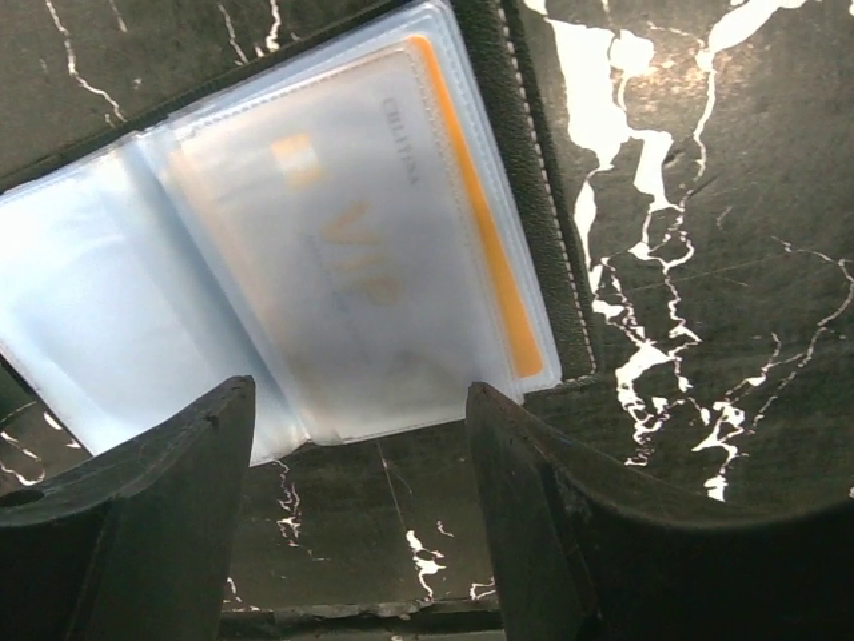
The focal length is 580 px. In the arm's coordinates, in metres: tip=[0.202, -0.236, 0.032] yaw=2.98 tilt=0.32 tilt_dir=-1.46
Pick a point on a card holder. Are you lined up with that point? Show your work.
Card holder: pixel (279, 243)
Where the gripper would land: (358, 383)
Gap right in the image ≈ -0.017 m
Gap up in the image ≈ 0.041 m
Image right, in the arm's axes = (cos(yaw), sin(yaw)) = (cos(2.98), sin(2.98)) = (-0.987, 0.161)
Image up, in the arm's axes = (-sin(yaw), cos(yaw)) = (-0.161, -0.987)
Move = gap right × image right + gap up × image up = -0.017 × (-0.987, 0.161) + 0.041 × (-0.161, -0.987) = (0.010, -0.043) m
Target = tip + move = (0.202, -0.236) + (0.010, -0.043) = (0.212, -0.279) m
Length of the move = √(0.010² + (-0.043)²) = 0.044 m
Lined up (within 0.02 m)? 0.044 ≥ 0.02, so no
